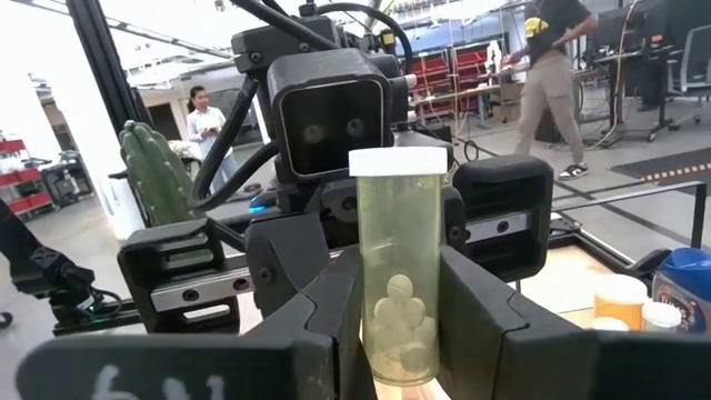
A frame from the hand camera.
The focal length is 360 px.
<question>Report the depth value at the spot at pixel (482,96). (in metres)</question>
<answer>5.06 m</answer>
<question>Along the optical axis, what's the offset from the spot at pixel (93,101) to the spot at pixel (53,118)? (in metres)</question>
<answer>0.81 m</answer>
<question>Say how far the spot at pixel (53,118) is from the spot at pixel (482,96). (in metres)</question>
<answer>5.68 m</answer>
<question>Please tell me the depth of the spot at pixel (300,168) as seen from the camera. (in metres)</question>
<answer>0.16 m</answer>
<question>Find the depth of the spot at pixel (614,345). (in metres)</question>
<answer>0.04 m</answer>
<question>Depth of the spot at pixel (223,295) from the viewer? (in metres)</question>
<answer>0.15 m</answer>
